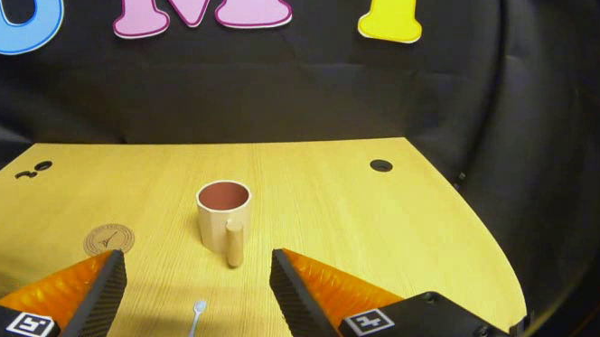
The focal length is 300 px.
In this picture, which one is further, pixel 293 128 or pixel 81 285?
pixel 293 128

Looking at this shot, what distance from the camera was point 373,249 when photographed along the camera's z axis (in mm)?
430

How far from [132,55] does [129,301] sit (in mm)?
513

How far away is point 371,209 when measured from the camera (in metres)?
0.52

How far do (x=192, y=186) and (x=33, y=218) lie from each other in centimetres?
33.5

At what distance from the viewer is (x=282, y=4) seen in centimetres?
47.6

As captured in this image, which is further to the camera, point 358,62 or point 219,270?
point 358,62

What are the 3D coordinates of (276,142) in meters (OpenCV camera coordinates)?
(-0.058, -0.072, 0.713)

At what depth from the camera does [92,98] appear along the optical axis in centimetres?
51.5

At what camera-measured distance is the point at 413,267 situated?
39.6cm

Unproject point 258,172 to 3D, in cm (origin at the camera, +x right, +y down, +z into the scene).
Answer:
(-8.5, 0.9, 60.7)

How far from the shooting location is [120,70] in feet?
1.59

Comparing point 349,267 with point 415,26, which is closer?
point 349,267

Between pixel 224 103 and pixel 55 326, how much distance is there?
0.60 m

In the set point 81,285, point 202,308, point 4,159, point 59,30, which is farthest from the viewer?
point 4,159

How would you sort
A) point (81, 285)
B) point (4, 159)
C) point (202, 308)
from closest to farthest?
point (81, 285)
point (202, 308)
point (4, 159)

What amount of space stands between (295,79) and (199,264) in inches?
17.68

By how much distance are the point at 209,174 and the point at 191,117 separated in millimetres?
161

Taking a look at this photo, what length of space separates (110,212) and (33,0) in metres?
0.53

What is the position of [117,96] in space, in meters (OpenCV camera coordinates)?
(-0.394, -0.179, 0.530)

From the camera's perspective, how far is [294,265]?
5.47 inches

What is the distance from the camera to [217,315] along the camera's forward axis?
0.31 meters

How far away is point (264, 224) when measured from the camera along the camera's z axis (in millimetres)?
469
